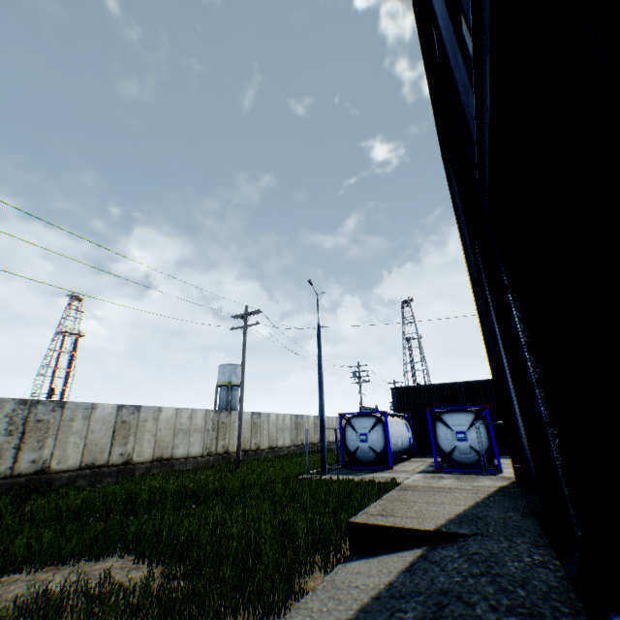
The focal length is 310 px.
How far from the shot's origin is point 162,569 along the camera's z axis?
5582mm

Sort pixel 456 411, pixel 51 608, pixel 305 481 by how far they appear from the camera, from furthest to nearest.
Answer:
1. pixel 456 411
2. pixel 305 481
3. pixel 51 608

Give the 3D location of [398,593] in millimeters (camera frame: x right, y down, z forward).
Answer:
(1016, 3249, 3555)

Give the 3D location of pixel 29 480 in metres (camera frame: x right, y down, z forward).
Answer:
(-11.26, 6.86, 12.45)

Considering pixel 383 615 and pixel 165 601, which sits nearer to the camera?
pixel 383 615

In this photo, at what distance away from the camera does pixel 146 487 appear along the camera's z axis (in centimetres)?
1143

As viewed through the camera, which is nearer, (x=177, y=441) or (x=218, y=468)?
(x=218, y=468)

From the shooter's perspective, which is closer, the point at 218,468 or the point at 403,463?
the point at 218,468

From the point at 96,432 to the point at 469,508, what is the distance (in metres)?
16.2

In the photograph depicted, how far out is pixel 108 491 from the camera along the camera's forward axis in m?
11.4

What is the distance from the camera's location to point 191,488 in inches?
470

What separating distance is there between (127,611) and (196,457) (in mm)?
17331

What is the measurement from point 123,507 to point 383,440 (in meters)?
12.8

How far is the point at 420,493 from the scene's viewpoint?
789 cm

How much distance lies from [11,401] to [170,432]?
7.87 m

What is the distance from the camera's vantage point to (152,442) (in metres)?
17.3

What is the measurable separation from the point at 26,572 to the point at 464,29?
14314 mm

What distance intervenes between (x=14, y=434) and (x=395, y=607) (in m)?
15.7

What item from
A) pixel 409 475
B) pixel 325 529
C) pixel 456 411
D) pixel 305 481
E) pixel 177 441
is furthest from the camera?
pixel 177 441

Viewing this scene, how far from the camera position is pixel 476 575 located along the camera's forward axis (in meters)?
3.49

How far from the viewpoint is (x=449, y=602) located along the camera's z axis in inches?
122

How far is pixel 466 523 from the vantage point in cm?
536

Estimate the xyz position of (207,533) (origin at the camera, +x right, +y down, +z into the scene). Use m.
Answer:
(-1.92, 4.20, 5.83)
